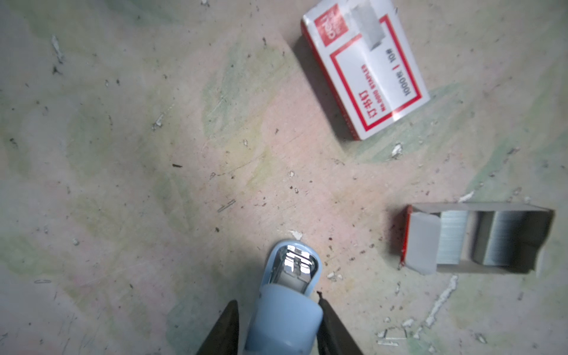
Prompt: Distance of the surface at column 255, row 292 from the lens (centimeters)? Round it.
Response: 12 cm

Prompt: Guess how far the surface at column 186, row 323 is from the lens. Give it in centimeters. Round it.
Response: 13 cm

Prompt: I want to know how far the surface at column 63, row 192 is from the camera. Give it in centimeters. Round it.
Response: 12 cm

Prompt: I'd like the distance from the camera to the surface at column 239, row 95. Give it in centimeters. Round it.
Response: 10 cm

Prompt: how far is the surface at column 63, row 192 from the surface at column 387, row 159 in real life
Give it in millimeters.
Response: 179 mm

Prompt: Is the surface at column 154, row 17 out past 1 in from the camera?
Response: Yes

